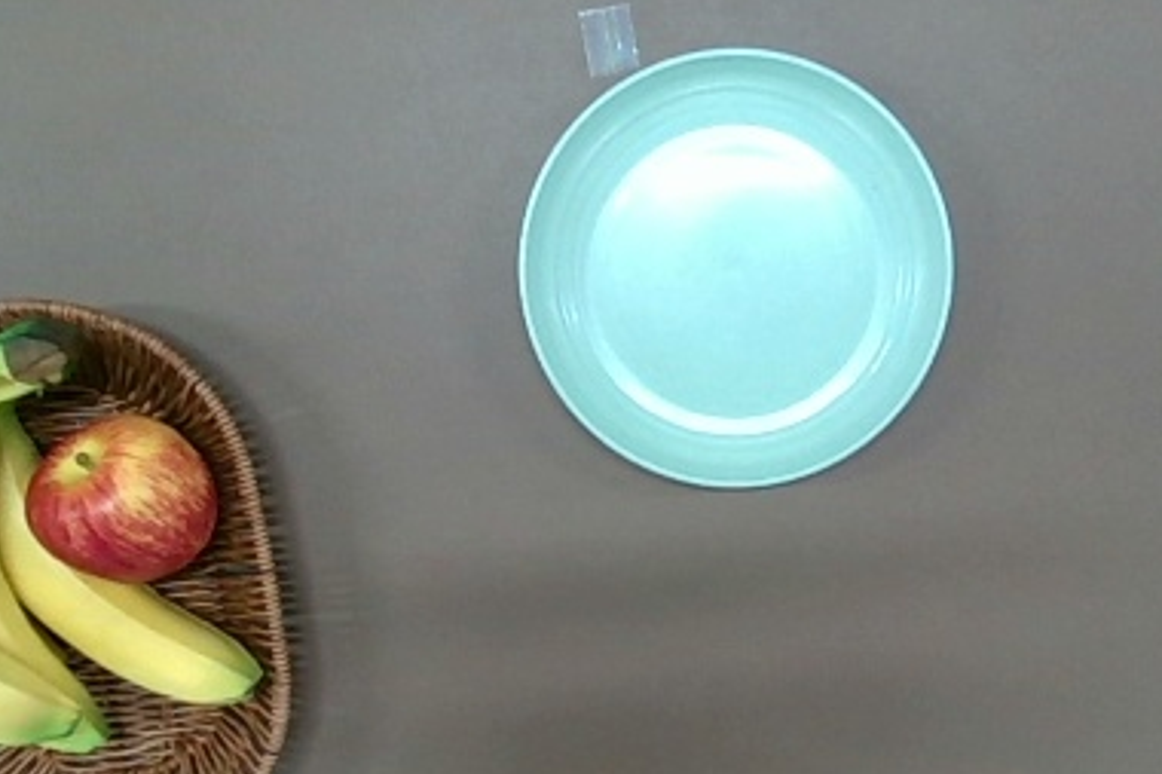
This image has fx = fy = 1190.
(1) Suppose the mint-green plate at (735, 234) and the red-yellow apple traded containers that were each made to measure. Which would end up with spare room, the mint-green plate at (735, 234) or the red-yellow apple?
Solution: the red-yellow apple
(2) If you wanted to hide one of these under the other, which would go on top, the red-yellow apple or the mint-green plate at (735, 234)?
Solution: the mint-green plate
